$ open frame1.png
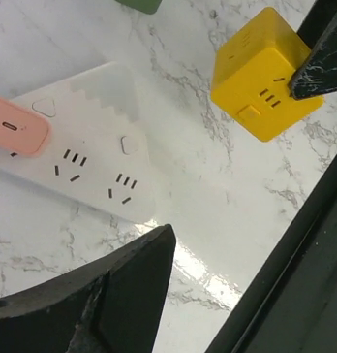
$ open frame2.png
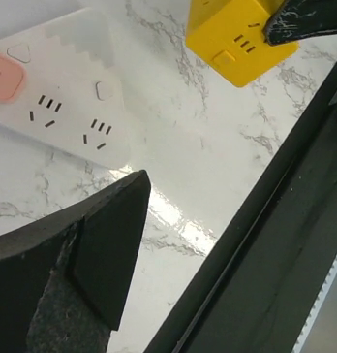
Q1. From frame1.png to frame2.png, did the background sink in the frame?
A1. no

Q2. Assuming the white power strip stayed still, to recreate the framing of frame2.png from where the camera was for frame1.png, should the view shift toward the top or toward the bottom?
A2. toward the bottom

